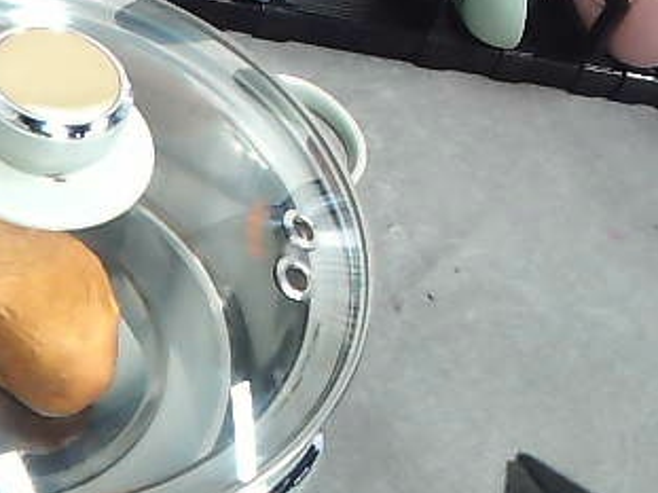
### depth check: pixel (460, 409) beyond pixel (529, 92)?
No.

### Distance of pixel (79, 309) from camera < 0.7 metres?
Yes.

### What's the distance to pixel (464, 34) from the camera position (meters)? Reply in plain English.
I'd say 0.684 metres.

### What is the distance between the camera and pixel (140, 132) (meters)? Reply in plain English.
The depth is 0.308 metres.

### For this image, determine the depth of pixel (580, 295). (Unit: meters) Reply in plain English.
Maybe 0.598 metres.

